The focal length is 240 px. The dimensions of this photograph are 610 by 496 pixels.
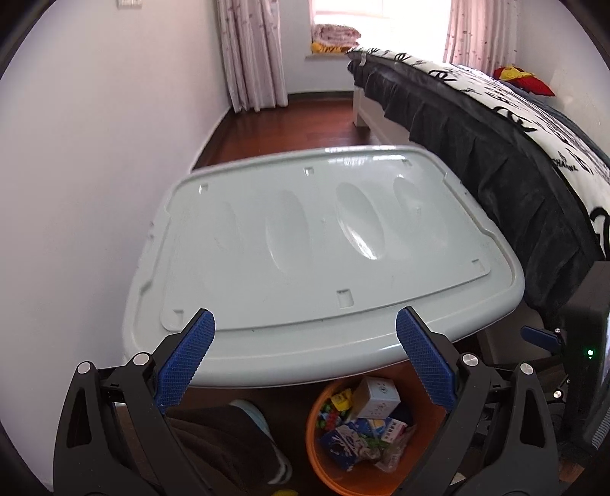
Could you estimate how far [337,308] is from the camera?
0.256m

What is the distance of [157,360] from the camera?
0.062m

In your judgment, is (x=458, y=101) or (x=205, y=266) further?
(x=458, y=101)

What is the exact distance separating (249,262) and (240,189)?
167mm

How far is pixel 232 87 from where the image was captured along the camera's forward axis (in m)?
1.433

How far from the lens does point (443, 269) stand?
28.1cm

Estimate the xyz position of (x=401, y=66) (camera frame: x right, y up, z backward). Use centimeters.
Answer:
(31.5, 61.3, -56.6)

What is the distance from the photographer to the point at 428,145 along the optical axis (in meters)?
0.512

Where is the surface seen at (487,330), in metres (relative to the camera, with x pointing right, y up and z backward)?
(0.377, -0.172, -0.364)

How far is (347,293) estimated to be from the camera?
0.267 meters

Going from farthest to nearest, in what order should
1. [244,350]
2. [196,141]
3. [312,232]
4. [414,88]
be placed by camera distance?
[196,141]
[414,88]
[312,232]
[244,350]

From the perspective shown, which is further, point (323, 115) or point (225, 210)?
point (323, 115)

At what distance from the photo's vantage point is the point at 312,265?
295 mm

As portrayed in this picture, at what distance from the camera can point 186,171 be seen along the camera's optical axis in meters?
0.987

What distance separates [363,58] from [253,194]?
3.423 feet

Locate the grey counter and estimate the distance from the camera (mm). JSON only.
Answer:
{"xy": [267, 275], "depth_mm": 288}

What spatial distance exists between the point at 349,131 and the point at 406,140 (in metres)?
0.731

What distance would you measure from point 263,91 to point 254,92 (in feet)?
0.263
